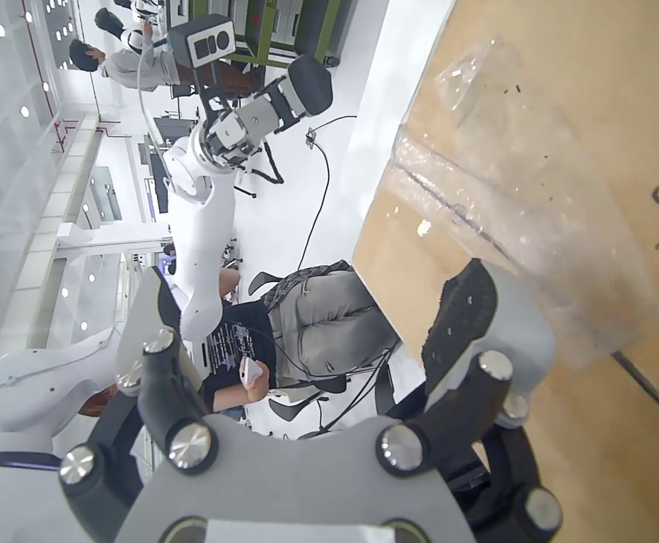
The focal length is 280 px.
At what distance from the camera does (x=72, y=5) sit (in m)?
3.769

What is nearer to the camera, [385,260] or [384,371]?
[385,260]

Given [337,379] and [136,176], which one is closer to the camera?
[337,379]

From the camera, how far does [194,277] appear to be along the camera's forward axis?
1.614 ft

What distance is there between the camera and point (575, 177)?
0.363ft

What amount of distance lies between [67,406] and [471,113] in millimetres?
604

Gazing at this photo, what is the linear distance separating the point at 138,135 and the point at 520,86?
6.658m

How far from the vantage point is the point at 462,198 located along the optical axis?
0.521 feet

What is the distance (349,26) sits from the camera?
1.388 meters

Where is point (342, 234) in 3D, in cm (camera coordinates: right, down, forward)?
(7.0, -22.9, 176.9)

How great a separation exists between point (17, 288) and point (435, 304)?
6.065 metres

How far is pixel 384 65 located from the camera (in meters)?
0.414

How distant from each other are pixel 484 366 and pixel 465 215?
11.2cm

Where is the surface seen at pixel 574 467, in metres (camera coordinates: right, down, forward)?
(0.116, 0.093, 0.131)

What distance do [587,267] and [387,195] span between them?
0.434 ft

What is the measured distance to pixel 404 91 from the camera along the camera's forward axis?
1.280 feet

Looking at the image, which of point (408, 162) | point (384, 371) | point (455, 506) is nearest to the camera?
point (455, 506)

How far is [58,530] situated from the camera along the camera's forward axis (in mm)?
246

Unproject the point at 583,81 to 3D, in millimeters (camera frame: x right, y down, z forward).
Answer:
(99, -73, 100)

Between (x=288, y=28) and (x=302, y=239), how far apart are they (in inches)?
55.62

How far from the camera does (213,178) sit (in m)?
0.392

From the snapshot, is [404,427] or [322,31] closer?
[404,427]

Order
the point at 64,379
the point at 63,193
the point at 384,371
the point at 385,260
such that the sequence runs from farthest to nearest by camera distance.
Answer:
the point at 63,193, the point at 384,371, the point at 64,379, the point at 385,260
